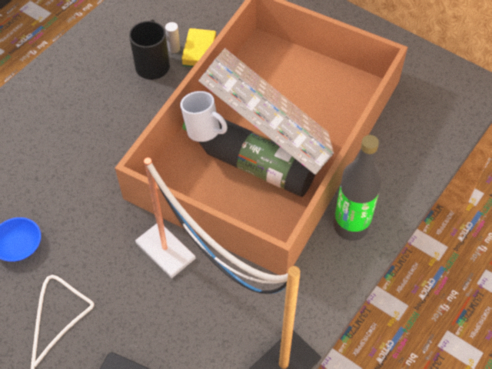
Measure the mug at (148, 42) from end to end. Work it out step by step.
Real size ≈ 13.9 cm
Endpoints: (144, 20), (155, 79)
Apparent size = √((155 − 144)² + (79 − 20)²) = 60 px
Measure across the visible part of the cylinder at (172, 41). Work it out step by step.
Real size ≈ 7.8 cm
Endpoints: (171, 22), (174, 52)
Apparent size = √((174 − 171)² + (52 − 22)²) = 30 px
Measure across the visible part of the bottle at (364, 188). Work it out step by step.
Real size ≈ 7.3 cm
Endpoints: (341, 183), (378, 192)
Apparent size = √((378 − 341)² + (192 − 183)²) = 38 px
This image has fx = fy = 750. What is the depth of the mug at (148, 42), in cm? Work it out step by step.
Depth = focal length × real size ÷ apparent size = 750 × 13.9 ÷ 60 = 173.8 cm
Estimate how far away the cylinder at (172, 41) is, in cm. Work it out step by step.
Depth = focal length × real size ÷ apparent size = 750 × 7.8 ÷ 30 = 195.0 cm
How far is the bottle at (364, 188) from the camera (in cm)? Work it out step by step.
Depth = focal length × real size ÷ apparent size = 750 × 7.3 ÷ 38 = 144.1 cm
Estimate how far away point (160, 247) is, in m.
1.563
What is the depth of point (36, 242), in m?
1.575
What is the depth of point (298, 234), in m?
1.464
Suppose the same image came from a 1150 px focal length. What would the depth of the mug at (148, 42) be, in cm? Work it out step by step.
Depth = focal length × real size ÷ apparent size = 1150 × 13.9 ÷ 60 = 266.4 cm
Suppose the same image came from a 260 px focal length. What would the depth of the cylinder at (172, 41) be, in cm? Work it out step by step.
Depth = focal length × real size ÷ apparent size = 260 × 7.8 ÷ 30 = 67.6 cm
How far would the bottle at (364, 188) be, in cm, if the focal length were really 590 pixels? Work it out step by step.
Depth = focal length × real size ÷ apparent size = 590 × 7.3 ÷ 38 = 113.3 cm
